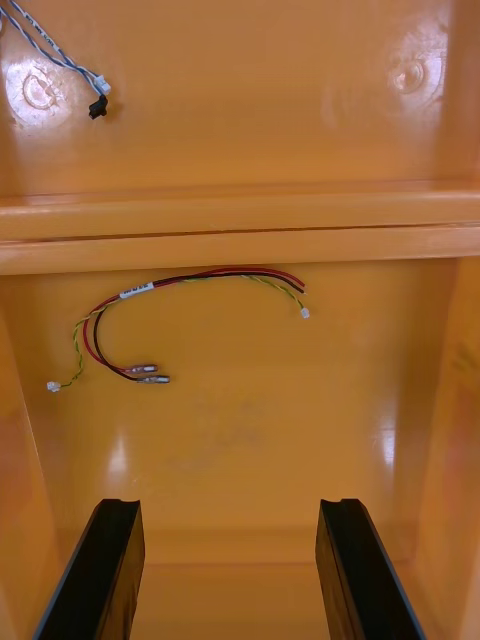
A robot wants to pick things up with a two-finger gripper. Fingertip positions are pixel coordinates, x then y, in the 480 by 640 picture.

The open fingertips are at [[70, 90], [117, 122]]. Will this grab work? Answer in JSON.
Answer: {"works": true}

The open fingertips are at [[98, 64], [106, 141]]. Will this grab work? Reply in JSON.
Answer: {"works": false, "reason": "slips"}

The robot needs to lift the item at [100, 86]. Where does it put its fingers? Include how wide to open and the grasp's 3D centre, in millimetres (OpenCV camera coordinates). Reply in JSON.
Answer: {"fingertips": [[86, 136], [118, 63]], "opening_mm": 43, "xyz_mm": [-73, -124, 221]}

